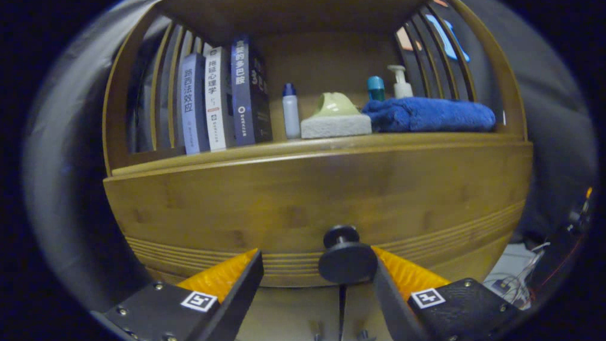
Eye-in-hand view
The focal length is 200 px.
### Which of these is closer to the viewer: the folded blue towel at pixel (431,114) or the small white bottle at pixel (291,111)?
Closer: the folded blue towel

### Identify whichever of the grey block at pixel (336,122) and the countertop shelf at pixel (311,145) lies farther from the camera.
The grey block is further.

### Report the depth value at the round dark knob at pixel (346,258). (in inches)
It's about 4.4 in away.

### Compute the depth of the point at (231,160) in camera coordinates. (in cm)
I'd estimate 13.9 cm.

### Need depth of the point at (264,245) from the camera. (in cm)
Depth: 14.1 cm.

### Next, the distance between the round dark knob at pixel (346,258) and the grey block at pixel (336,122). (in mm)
Looks like 134 mm.

